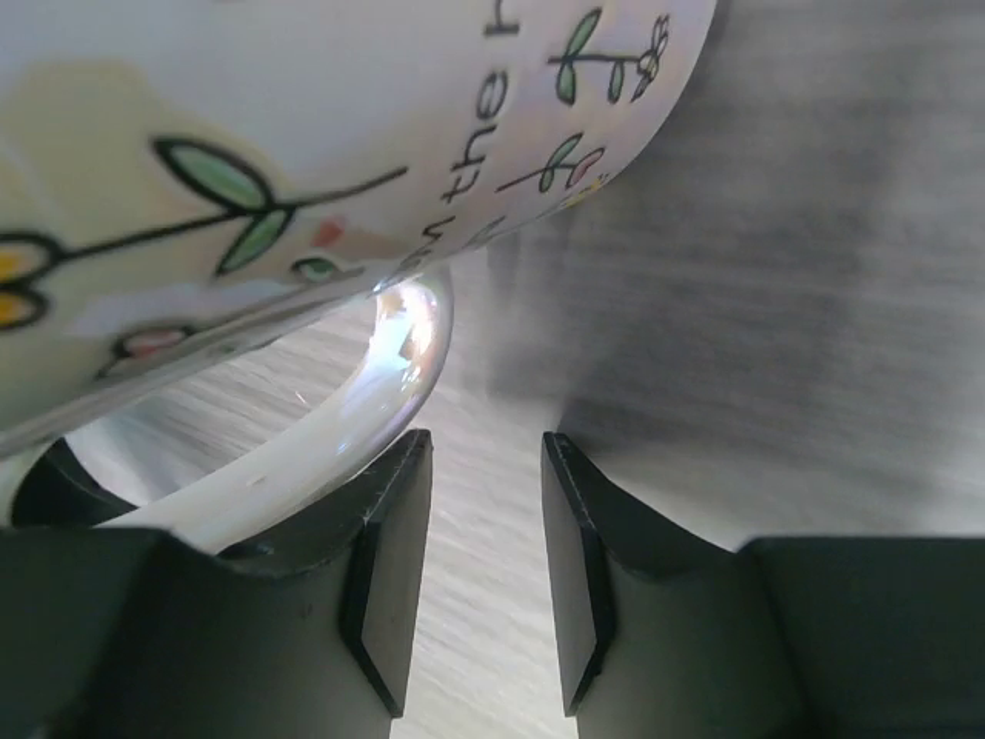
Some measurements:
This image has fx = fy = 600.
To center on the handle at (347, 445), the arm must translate left.
